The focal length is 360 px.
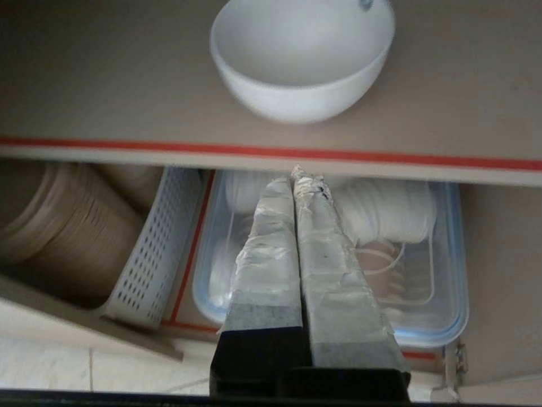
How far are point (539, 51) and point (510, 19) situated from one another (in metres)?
0.04

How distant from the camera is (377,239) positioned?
0.48 m

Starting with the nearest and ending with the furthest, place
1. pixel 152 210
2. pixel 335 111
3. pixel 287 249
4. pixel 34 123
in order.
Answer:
pixel 287 249
pixel 335 111
pixel 34 123
pixel 152 210

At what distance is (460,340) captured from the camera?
1.499ft

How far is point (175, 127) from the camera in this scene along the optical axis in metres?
0.28

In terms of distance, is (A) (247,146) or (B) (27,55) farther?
(B) (27,55)

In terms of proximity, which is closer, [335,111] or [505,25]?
[335,111]

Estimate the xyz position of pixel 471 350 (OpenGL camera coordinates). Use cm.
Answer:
(23.5, -17.2, -42.3)

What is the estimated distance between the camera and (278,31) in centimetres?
29.1

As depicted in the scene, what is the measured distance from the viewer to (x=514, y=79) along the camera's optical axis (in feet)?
0.90

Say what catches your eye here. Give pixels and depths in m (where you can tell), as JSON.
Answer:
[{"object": "white perforated basket", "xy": [154, 242], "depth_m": 0.543}, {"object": "small white bowl", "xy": [298, 56], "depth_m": 0.294}, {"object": "clear plastic bin", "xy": [441, 265]}]

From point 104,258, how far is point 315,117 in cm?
35.0

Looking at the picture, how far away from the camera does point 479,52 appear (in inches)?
11.51

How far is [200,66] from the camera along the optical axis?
0.32 m

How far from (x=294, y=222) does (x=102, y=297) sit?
473 millimetres

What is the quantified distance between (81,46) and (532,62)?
0.40m

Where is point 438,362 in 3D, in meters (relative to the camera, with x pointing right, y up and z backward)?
(0.237, -0.224, -0.509)

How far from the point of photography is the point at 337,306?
77mm
